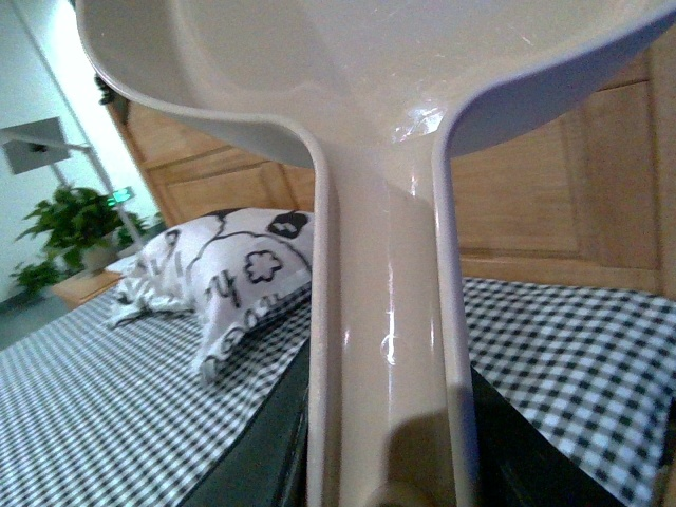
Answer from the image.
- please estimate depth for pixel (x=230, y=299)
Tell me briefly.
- About 67.7 cm from the camera.
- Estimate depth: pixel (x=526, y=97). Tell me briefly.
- 9.3 cm.
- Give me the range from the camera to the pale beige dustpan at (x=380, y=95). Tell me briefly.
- It's about 16.3 cm away.
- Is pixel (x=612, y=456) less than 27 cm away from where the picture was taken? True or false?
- false
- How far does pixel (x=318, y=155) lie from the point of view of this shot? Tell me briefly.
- I'd say 9.7 cm.
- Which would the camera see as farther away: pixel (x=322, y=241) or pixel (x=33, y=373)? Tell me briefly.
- Pixel (x=33, y=373) sits farther back.
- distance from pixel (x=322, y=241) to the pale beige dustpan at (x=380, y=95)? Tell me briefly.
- ~9.6 cm
